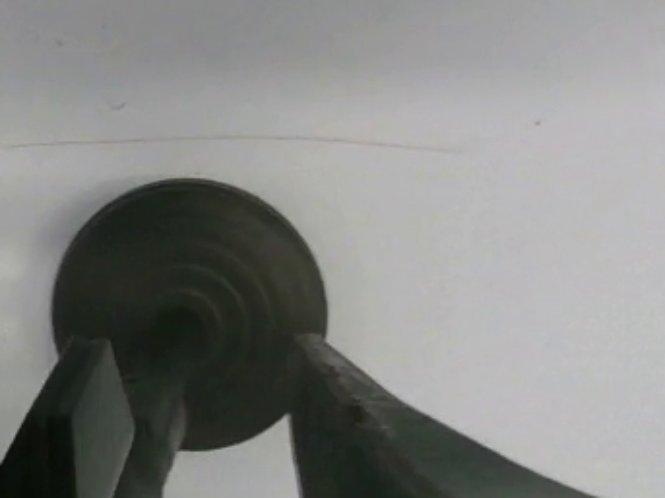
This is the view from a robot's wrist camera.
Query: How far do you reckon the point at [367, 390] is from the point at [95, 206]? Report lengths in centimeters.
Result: approx. 24.2cm
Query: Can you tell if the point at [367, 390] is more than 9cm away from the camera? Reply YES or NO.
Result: YES
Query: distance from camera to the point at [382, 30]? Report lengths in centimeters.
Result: approx. 32.5cm
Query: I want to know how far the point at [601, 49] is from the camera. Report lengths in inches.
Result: approx. 13.0in
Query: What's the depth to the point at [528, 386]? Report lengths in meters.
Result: approx. 0.347m
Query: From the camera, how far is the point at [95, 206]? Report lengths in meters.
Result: approx. 0.330m
